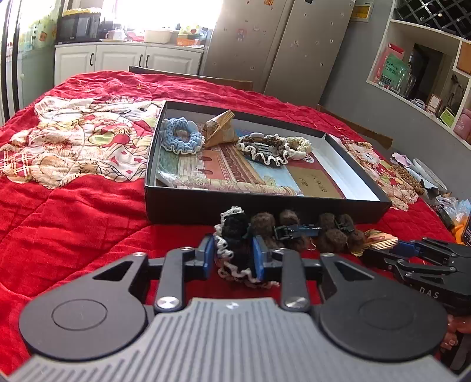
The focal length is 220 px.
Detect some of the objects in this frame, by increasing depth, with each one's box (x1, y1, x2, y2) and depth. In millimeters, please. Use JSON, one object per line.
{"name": "brown pom-pom hair clip", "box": [251, 210, 315, 253], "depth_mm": 173}
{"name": "brown pom-pom hair clip", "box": [317, 213, 366, 253], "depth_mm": 197}
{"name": "blue scrunchie", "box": [161, 117, 205, 155], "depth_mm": 262}
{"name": "gold snack wrapper", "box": [203, 110, 238, 148], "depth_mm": 288}
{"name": "brown and white scrunchie", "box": [236, 133, 312, 167], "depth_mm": 325}
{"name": "wooden chair", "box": [129, 66, 253, 91], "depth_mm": 733}
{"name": "wooden chair", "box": [316, 104, 393, 149], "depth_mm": 890}
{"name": "white cabinet", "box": [54, 44, 97, 85], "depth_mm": 1241}
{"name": "gray refrigerator", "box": [200, 0, 354, 106], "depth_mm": 1247}
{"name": "white cabinet", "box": [95, 44, 146, 71], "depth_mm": 1355}
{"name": "white plastic container", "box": [144, 29, 173, 44], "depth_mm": 1420}
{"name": "white cabinet", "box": [141, 46, 202, 75], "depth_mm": 1486}

